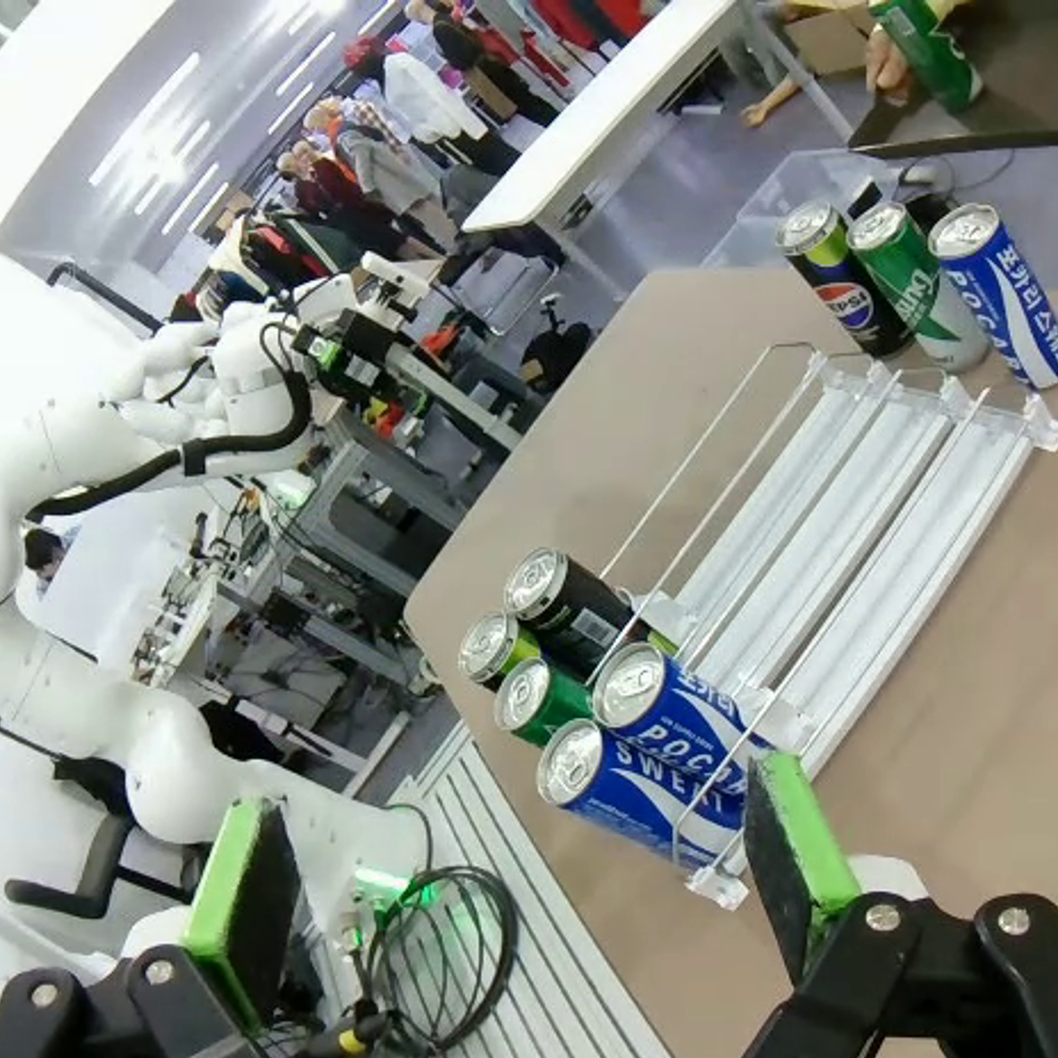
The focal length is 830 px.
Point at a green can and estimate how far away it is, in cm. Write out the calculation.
Position in the image: (536, 701)
Opposite edges: (524, 739), (561, 674)
Size in pixels = √((561 − 524)² + (739 − 674)²) = 75 px
True size ≈ 4.7 cm
Depth = focal length × true size ÷ size in pixels = 830 × 4.7 ÷ 75 = 52.0 cm
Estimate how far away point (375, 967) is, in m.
0.93
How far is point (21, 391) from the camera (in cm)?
330.3
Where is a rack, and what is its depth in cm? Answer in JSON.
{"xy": [890, 466], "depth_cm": 57.7}
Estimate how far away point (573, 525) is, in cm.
88.5
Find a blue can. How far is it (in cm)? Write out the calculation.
Position in the image: (653, 705)
Opposite edges: (656, 756), (705, 682)
Size in pixels = √((705 − 656)² + (756 − 682)²) = 89 px
True size ≈ 5.1 cm
Depth = focal length × true size ÷ size in pixels = 830 × 5.1 ÷ 89 = 47.6 cm
